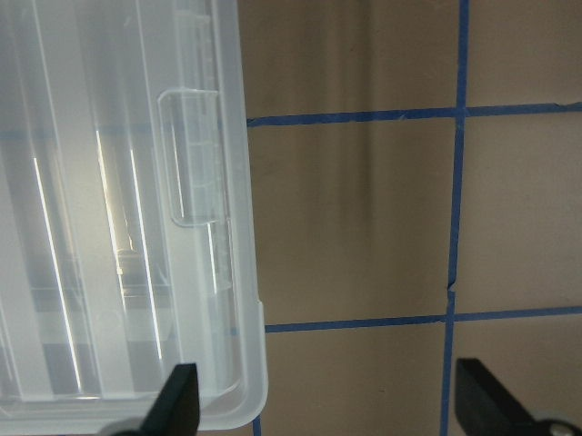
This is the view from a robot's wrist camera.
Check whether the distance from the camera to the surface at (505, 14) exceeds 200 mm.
Yes
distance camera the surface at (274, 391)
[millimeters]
~524 mm
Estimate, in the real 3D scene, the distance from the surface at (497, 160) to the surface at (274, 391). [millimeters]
~377 mm
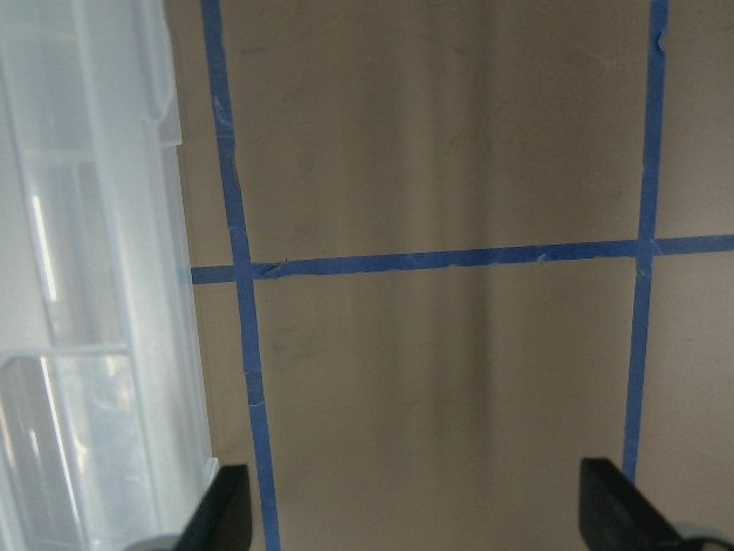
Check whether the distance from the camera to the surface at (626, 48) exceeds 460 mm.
No
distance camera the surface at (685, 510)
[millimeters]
~369 mm
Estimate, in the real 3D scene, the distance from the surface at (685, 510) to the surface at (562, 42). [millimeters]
~317 mm
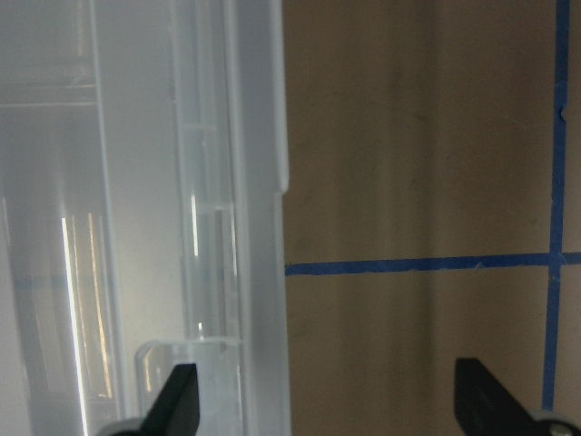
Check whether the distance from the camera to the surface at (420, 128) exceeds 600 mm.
No
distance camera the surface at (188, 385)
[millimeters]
~133 mm
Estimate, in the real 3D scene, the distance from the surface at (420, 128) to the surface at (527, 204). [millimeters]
~106 mm
